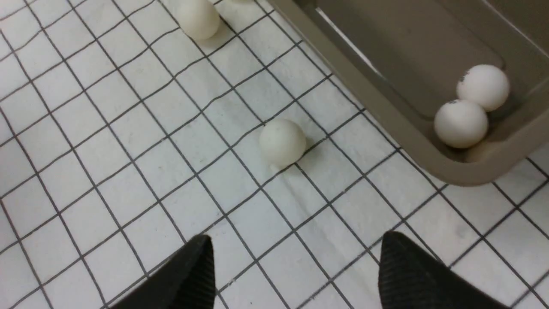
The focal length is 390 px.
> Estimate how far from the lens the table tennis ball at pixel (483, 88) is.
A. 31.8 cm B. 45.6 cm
A
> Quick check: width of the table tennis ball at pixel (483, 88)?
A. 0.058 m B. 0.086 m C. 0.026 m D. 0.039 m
D
